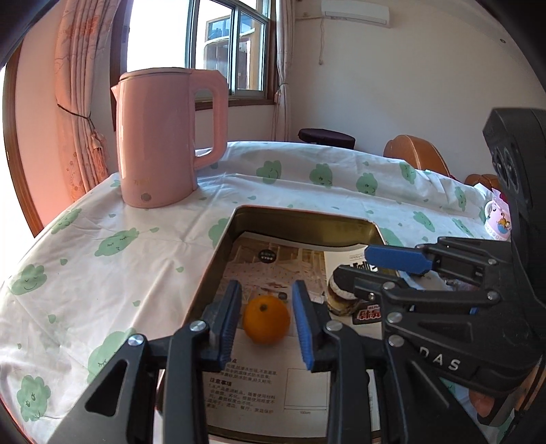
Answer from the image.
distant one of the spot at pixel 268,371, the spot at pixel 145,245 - the spot at pixel 145,245
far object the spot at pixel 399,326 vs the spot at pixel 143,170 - the spot at pixel 143,170
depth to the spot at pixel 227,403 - 10 centimetres
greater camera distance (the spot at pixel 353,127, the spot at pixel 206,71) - the spot at pixel 353,127
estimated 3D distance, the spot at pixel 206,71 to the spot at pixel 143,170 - 18 centimetres
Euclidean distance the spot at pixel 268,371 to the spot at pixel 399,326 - 10 centimetres
